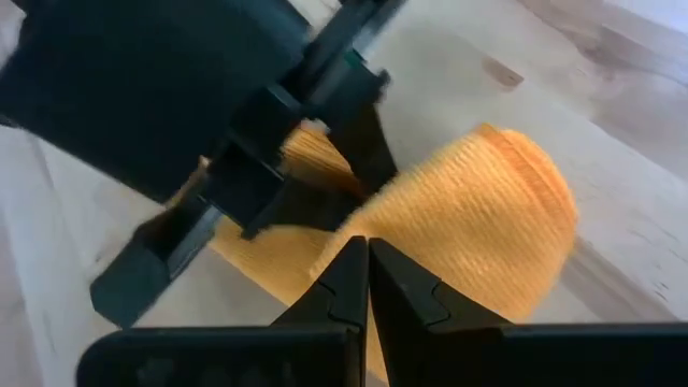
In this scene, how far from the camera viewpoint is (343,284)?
73 millimetres

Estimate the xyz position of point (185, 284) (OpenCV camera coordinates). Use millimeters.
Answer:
(-89, 50, 195)

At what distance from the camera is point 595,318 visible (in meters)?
0.134

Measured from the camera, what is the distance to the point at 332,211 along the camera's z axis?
0.450ft

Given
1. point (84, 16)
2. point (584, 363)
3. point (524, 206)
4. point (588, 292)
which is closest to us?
point (584, 363)

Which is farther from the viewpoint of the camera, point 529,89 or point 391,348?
point 529,89

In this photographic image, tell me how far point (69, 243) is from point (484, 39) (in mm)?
290

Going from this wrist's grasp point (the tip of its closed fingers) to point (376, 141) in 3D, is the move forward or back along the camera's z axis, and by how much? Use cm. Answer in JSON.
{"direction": "forward", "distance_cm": 2.2}

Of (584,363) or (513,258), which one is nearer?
(584,363)

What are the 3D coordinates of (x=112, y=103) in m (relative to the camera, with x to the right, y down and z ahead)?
(-0.047, -0.019, 0.071)

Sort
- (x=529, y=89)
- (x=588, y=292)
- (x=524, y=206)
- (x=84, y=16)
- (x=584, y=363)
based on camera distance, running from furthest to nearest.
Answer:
(x=529, y=89) → (x=588, y=292) → (x=524, y=206) → (x=84, y=16) → (x=584, y=363)

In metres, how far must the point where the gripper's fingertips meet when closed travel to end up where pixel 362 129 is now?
0.045

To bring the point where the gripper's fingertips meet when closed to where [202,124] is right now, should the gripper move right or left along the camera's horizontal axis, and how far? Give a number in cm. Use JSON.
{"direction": "left", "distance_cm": 4.1}

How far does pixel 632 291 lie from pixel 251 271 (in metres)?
0.157

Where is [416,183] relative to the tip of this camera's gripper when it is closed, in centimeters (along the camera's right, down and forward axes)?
(1.2, -2.2, 0.1)

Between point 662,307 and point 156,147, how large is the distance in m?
0.176

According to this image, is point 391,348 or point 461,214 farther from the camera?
point 461,214

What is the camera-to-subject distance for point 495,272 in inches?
4.18

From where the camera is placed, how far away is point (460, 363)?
0.044 metres

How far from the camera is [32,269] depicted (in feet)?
0.776

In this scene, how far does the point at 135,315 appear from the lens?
11.9 centimetres

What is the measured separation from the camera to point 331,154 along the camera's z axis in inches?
5.96

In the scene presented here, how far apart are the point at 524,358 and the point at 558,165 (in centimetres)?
14.7

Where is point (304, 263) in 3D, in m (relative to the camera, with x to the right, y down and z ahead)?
(-0.017, 0.031, 0.155)

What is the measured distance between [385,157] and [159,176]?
0.265 ft

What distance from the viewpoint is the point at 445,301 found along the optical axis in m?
0.065

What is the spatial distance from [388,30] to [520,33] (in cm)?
7.3
